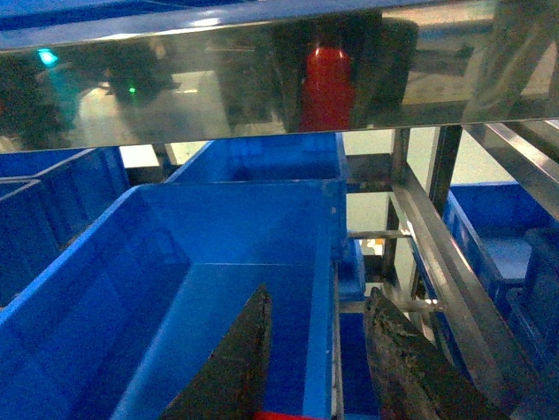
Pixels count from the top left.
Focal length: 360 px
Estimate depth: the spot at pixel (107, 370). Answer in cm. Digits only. 47.5
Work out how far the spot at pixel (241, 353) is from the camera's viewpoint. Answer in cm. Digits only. 7.2
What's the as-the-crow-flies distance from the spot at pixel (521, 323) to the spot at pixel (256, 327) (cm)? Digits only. 76.8
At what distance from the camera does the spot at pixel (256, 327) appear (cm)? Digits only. 7.9
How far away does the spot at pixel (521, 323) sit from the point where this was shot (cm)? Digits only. 65.9
